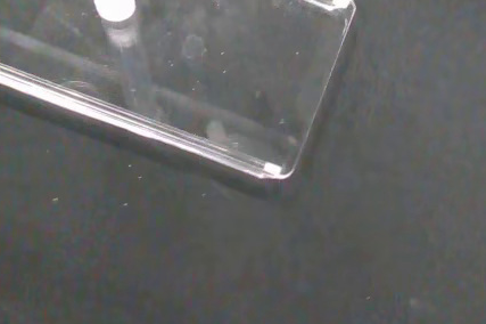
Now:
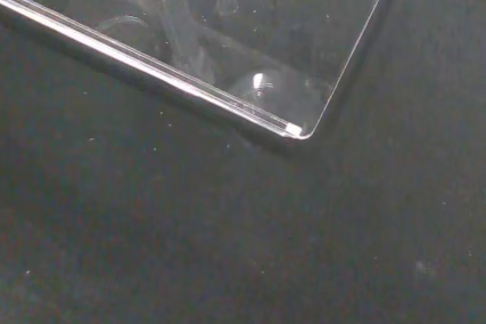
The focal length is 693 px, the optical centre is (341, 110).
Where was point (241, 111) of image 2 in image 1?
[215, 154]
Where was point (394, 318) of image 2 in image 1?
out of view
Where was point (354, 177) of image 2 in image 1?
[338, 215]
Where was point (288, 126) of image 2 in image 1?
[266, 165]
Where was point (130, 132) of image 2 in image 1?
[96, 188]
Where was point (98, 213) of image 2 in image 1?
[66, 278]
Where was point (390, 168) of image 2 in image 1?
[374, 203]
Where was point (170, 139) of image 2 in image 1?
[140, 192]
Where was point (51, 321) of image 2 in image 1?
out of view
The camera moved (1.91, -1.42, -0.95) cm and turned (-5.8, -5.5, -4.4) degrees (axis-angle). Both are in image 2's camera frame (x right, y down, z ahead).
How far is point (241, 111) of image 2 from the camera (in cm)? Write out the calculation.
Match in image 1: (215, 154)
Lens distortion: small
With the camera's turn undone = (215, 154) rotated by (5.8, 5.5, 4.4) degrees = (283, 77)
Shift in x = 283 - 241 = 42 px
Pixels from centre = 283 - 341 = -58 px
Depth = (focal length · move right - pixels from centre · move ahead) / shift = (693 · 1.91 - (-58) · (-0.95)) / 42 = (1323.63 - 55.1) / 42 = 1268.53 / 42 = 30.2 cm
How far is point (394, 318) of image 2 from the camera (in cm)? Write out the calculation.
Match in image 1: out of view, so can't triangulate
Estimated depth ≈ 29.4 cm
